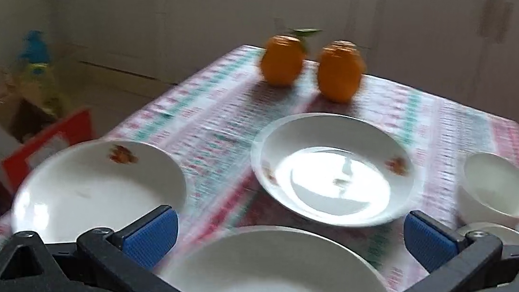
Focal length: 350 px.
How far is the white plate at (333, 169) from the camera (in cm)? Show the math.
Actual span ≈ 17.9 cm
Edge pixels: (251, 153), (415, 185)
Span in pixels = √((415 − 251)² + (185 − 153)²) = 167 px
Depth = focal length × actual span ÷ span in pixels = 350 × 17.9 ÷ 167 = 37.5 cm
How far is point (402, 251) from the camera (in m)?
0.317
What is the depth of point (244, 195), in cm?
36.1
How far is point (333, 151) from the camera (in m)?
0.436
